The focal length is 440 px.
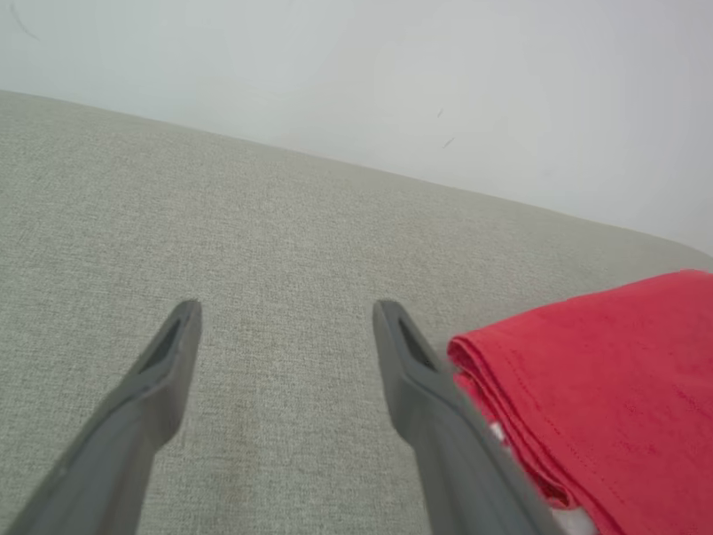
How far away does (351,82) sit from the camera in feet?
1.855

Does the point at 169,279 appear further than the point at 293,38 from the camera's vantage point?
No

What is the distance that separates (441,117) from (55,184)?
19.81 inches

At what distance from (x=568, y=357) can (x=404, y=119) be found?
438 millimetres

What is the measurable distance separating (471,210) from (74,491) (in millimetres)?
439

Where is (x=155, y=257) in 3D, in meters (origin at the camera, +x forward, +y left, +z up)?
(0.239, 0.118, 0.006)

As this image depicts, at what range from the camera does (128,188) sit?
0.280 meters

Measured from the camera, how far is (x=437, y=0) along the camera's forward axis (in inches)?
20.87

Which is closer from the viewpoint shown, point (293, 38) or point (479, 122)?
point (293, 38)

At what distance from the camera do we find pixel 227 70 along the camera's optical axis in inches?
20.48

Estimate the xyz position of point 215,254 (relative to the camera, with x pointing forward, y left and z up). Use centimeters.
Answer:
(25.8, 8.7, 0.8)

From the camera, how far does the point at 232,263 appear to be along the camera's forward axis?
10.12 inches

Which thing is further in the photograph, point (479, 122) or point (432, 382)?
point (479, 122)

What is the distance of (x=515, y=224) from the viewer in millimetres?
468

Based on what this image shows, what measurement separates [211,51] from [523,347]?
1.567 feet

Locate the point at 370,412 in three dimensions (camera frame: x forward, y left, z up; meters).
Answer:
(0.218, -0.006, -0.072)

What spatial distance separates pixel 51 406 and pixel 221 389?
72 millimetres

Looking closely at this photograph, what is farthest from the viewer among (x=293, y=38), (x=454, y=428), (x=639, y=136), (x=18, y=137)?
(x=639, y=136)

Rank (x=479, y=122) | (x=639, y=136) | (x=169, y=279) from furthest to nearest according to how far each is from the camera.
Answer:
(x=639, y=136) > (x=479, y=122) > (x=169, y=279)

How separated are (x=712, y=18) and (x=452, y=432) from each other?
0.786 m

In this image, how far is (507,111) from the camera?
0.638m

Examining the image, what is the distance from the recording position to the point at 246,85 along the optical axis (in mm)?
537

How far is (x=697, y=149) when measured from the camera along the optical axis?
0.740 meters
